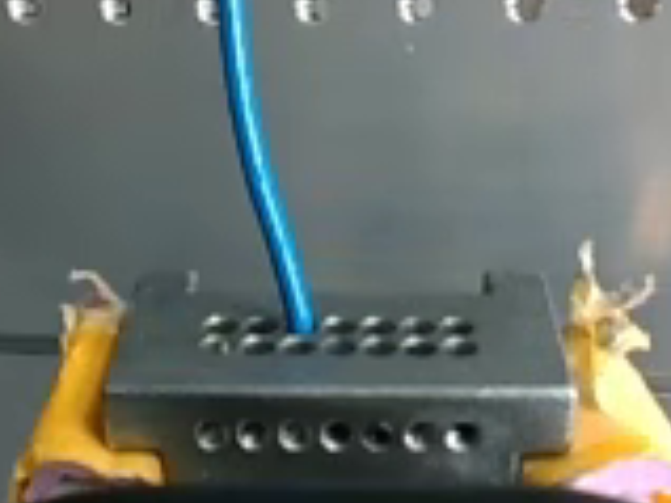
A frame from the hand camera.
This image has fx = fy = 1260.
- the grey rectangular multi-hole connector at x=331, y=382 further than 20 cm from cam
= nope
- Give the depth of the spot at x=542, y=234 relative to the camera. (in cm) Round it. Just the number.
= 24
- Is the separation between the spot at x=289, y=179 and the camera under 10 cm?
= nope
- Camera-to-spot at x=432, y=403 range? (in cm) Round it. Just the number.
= 11
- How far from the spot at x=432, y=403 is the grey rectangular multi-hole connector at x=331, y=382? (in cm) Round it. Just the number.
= 1
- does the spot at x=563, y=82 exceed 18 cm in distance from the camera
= yep
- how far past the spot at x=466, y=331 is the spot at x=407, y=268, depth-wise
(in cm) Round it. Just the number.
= 13
